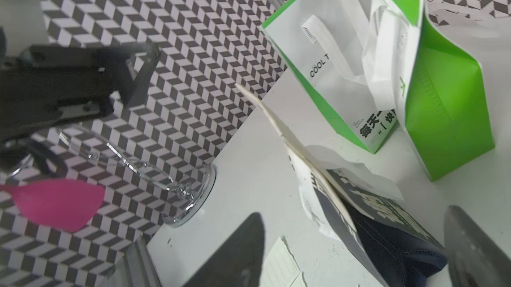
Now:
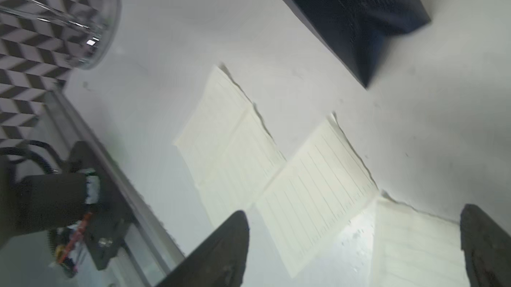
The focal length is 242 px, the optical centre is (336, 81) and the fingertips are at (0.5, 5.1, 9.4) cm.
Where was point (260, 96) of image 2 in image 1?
[308, 267]
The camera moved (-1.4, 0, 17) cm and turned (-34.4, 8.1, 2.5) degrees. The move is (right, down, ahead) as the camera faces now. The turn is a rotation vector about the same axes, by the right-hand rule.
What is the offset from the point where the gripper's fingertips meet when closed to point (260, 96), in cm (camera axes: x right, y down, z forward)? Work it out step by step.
In image 1: (308, 267)
Lens distortion: small, but non-square pixels can throw off triangulation
Depth by eye ~ 24.4 cm
Right of the camera = (x - centre x) * depth / focal length = (260 - 336) * 24.4 / 242 = -7.7 cm
Down from the camera = (y - centre y) * depth / focal length = (96 - 81) * 24.4 / 242 = 1.5 cm
Offset = (right, down, depth) - fingertips = (-7.7, 1.5, 24.4) - (0.5, 5.1, 9.4) = (-8.2, -3.6, 15.0) cm
Would closing now pinch that exact spot? no
